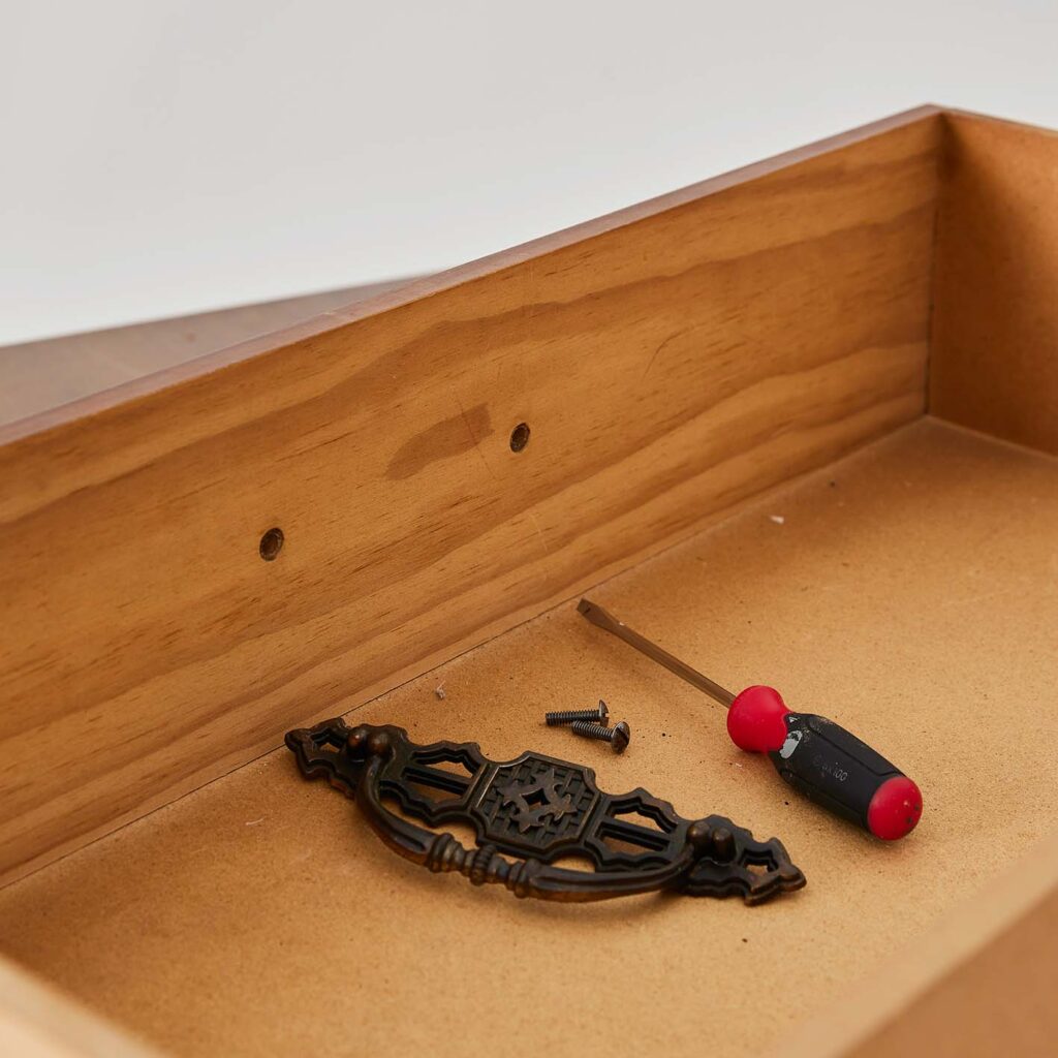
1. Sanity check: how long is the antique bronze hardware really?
It comes to about 156 millimetres.
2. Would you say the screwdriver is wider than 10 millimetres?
yes
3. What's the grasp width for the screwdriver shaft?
It measures about 4 millimetres.
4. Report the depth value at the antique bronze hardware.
About 726 millimetres.
